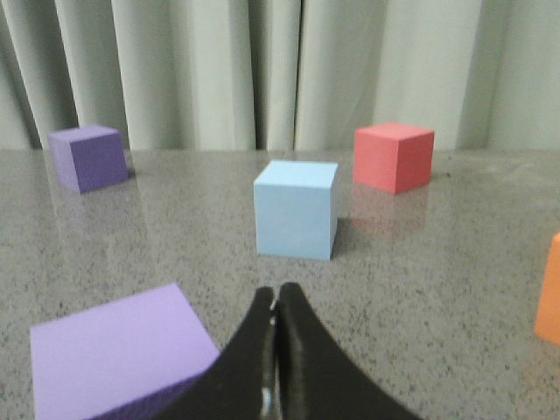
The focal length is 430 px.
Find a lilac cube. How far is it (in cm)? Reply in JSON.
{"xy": [88, 153], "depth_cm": 48.4}
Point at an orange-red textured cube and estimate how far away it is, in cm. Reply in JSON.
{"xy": [394, 150], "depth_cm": 44.7}
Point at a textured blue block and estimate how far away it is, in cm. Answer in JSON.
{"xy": [296, 214], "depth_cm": 33.1}
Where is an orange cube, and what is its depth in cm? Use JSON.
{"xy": [547, 327], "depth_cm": 24.4}
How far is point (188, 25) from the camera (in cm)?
60.2
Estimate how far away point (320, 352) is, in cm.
8.1
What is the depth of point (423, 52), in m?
0.581
